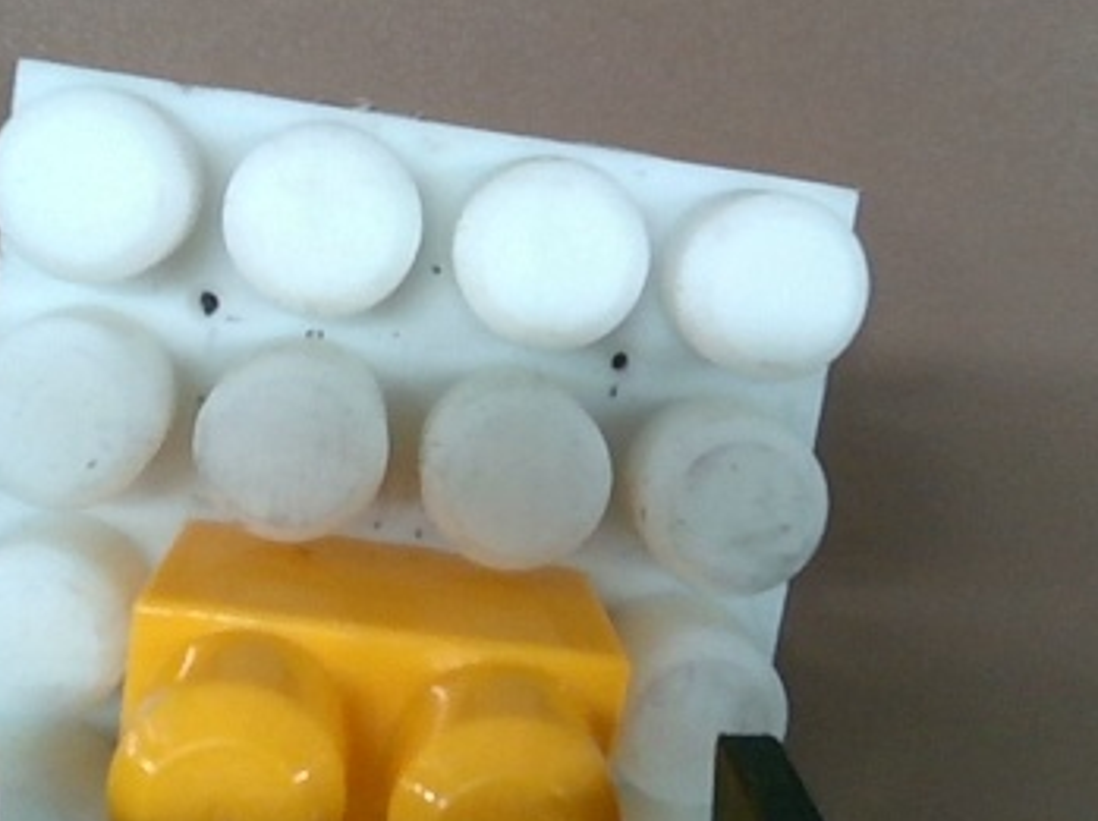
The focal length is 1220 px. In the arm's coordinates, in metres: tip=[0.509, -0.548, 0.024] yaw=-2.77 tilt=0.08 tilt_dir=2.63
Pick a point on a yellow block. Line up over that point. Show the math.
Yellow block: at (366, 737)
Going straight down, the gripper lands at: (357, 757)
Gap right in the picture ≈ 0.002 m
Gap up in the picture ≈ 0.010 m
Picture right, in the arm's axes = (cos(yaw), sin(yaw)) = (cos(-2.77), sin(-2.77)) = (-0.932, -0.363)
Picture up, in the arm's axes = (-sin(yaw), cos(yaw)) = (0.363, -0.932)
Move = gap right × picture right + gap up × picture up = 0.002 × (-0.932, -0.363) + 0.010 × (0.363, -0.932) = (0.002, -0.010) m
Goal = tip + move = (0.509, -0.548) + (0.002, -0.010) = (0.511, -0.558) m
Length of the move = √(0.002² + (-0.010)²) = 0.010 m
Lined up already (within 0.02 m)? 0.010 < 0.02, so yes
